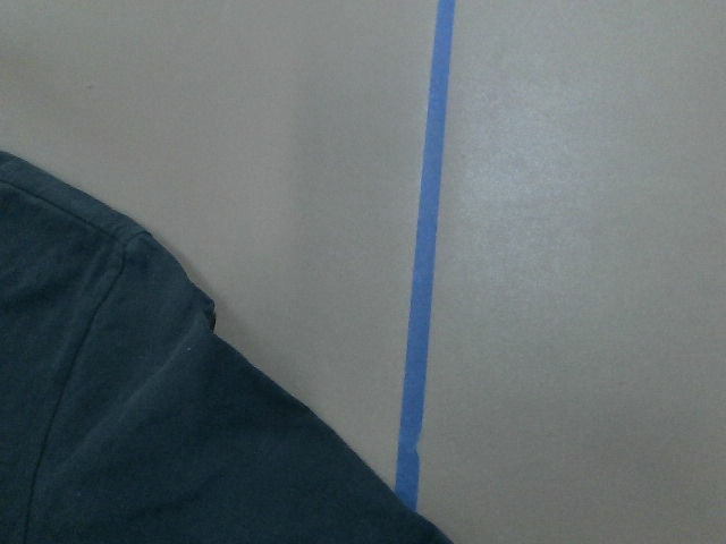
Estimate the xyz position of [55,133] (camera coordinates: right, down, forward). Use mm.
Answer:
(-187, -83, 316)

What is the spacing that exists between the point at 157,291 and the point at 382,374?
0.12 meters

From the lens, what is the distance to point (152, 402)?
0.24 m

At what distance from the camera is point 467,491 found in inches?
8.63

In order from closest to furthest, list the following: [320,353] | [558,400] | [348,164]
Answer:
[558,400]
[320,353]
[348,164]

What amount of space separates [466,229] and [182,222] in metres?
0.15

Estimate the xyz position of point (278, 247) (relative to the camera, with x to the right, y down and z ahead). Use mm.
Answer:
(-44, -12, 269)

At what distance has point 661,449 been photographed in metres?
0.21

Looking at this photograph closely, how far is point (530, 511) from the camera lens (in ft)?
0.70

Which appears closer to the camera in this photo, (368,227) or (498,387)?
(498,387)

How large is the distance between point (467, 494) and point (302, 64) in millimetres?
245

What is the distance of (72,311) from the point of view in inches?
10.64

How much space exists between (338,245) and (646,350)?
14.8 centimetres

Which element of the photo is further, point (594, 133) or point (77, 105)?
point (77, 105)

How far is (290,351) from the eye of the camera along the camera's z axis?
0.25m

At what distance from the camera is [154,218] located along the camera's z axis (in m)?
0.29

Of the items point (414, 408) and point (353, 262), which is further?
point (353, 262)

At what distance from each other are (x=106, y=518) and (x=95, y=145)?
0.20 meters

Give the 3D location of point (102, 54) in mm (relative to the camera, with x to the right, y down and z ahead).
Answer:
(-165, -136, 331)

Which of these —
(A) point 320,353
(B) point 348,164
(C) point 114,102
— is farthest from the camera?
(C) point 114,102

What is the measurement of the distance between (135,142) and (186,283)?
0.10m

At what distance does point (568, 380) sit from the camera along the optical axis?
0.23 m

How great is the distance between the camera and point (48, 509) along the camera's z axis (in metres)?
0.23
